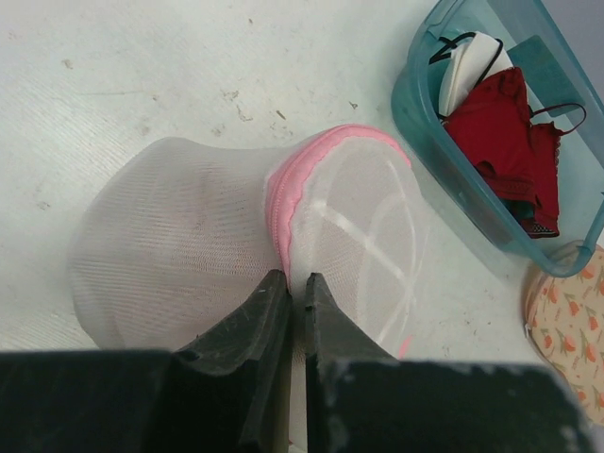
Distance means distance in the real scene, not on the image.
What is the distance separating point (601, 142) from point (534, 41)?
0.587 feet

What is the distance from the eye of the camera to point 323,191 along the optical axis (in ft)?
0.49

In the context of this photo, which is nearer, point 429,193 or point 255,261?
point 255,261

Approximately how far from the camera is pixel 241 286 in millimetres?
158

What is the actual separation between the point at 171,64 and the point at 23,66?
0.382 feet

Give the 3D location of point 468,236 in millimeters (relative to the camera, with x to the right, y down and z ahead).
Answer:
(223, 13, 539)

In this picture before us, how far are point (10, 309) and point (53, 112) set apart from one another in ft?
0.53

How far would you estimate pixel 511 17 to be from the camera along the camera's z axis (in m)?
0.50

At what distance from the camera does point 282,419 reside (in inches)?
3.88

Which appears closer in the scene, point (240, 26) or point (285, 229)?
point (285, 229)

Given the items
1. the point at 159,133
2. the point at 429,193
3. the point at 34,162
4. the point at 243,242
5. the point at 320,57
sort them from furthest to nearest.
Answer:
the point at 429,193 → the point at 320,57 → the point at 159,133 → the point at 34,162 → the point at 243,242

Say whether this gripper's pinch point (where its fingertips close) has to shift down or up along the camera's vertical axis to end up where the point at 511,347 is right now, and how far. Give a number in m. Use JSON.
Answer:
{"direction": "down", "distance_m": 0.154}

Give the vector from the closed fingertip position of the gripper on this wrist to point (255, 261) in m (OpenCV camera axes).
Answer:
(-0.016, -0.005, 0.005)

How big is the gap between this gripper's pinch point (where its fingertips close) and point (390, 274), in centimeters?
4.5

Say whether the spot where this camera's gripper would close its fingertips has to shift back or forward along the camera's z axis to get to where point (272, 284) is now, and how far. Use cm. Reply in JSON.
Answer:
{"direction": "back", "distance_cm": 2.7}

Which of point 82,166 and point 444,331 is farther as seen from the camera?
point 444,331

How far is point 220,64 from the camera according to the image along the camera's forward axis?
402 millimetres

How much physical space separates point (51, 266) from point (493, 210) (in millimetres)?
434

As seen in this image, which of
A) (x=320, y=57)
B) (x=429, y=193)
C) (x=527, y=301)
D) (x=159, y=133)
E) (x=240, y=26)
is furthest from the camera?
(x=527, y=301)

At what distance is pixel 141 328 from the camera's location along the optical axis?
18.7 centimetres

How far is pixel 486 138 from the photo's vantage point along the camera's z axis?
475mm

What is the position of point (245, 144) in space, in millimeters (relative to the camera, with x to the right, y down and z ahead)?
(-56, -82, 411)

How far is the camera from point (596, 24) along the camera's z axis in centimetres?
54.0

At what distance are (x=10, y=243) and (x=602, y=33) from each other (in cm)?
73.1

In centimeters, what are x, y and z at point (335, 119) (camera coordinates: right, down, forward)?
(3.8, -11.9, 45.7)

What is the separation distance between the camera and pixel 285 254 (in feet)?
0.45

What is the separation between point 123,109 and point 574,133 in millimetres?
589
